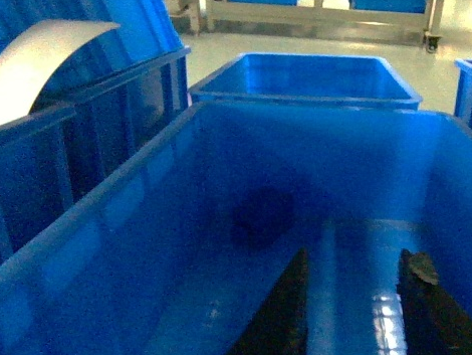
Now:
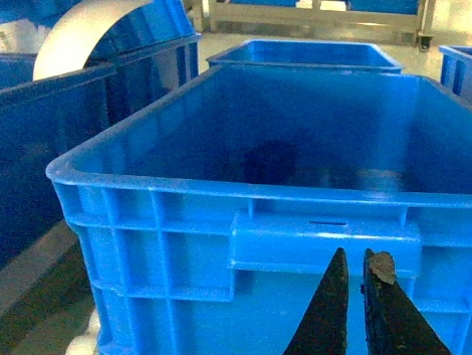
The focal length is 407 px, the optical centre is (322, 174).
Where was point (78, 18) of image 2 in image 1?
[26, 49]
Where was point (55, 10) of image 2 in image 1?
[3, 35]
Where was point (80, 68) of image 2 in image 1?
[25, 115]
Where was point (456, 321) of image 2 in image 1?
out of view
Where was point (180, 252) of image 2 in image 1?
out of view
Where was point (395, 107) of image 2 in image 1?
[412, 150]
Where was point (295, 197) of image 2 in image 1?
out of view
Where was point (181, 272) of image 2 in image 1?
out of view
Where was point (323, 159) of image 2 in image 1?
[326, 208]
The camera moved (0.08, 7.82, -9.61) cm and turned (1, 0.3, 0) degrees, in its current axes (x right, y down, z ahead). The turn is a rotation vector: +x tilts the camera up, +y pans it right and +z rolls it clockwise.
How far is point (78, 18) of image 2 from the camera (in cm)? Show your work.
Same point in image 1: (26, 49)
Lens distortion: small
Without the rotation = (26, 49) rotated by (-1, -0.3, 0) degrees = (24, 56)
Disparity in x = 24 - 78 = -54 px
Pixels from centre = 24 - 322 = -298 px
Depth = (focal length * move right - pixels from centre * move ahead) / disparity = (407 * 0.08 - (-298) * (-9.61)) / (-54) = (32.56 - 2863.78) / (-54) = -2831.22 / (-54) = 52.4 cm
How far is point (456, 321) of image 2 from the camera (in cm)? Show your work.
Same point in image 1: out of view, so can't triangulate
Depth by eye ≈ 25.5 cm
